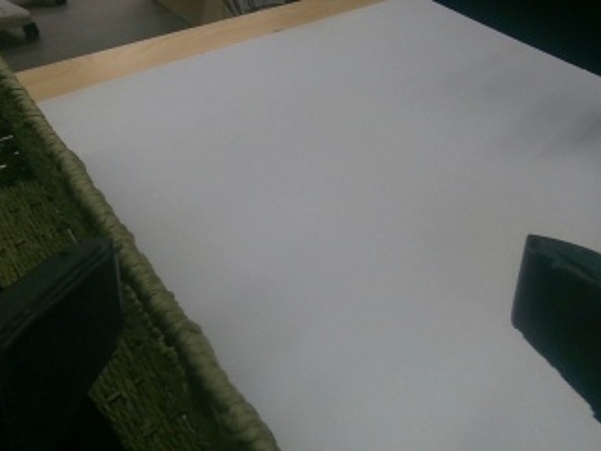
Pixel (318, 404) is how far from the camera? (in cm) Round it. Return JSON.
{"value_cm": 21}
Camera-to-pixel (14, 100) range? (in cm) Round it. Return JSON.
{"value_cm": 16}
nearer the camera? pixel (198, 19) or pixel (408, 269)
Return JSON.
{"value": "pixel (408, 269)"}
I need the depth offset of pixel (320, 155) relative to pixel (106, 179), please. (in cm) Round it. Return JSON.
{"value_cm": 6}
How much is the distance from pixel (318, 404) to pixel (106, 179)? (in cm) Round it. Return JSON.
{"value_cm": 22}
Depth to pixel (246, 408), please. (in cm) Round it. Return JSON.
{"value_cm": 10}
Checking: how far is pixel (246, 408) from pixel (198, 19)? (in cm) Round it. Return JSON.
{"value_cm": 195}
